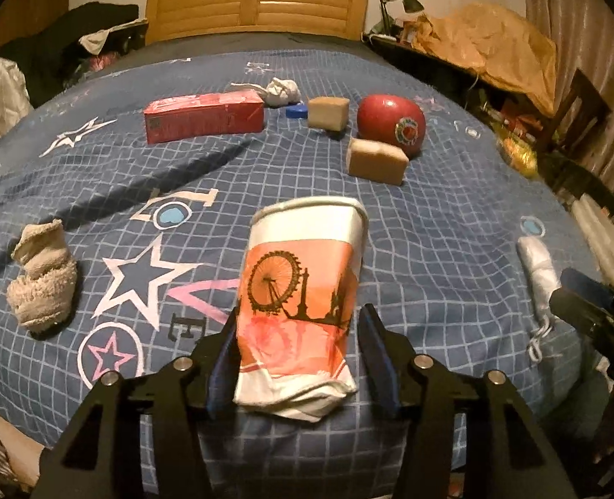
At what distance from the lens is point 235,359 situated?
0.307 feet

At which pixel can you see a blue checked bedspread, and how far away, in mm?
[450,207], 209 mm

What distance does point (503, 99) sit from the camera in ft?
3.342

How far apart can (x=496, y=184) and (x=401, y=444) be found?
0.982 ft

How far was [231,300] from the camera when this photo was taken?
0.125 meters

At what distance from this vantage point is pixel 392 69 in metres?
0.712

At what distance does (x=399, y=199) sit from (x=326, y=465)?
0.635ft

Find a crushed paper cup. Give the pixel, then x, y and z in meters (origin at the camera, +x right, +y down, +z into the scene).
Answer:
[302, 304], at (-0.002, 0.021, 0.100)

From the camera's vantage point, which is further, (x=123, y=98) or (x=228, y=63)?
(x=228, y=63)

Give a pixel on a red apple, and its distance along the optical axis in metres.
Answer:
(391, 123), 0.235 metres

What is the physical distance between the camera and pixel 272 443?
0.278 ft

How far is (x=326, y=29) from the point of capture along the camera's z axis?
130.5 cm

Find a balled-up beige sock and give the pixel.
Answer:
(42, 283)

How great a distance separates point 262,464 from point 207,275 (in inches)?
3.86

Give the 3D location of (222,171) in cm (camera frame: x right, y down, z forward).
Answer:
(-7.1, -6.7, 20.9)

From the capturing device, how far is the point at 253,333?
0.099 m

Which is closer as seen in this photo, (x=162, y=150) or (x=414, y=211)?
(x=414, y=211)

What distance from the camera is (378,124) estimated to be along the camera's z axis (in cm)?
24.0

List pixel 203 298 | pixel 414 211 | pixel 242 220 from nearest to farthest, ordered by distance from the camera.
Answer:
pixel 203 298 < pixel 242 220 < pixel 414 211

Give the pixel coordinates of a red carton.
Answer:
[204, 116]

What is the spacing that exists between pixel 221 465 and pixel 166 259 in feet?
0.370

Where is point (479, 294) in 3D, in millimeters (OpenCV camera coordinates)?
(117, 30, 147)
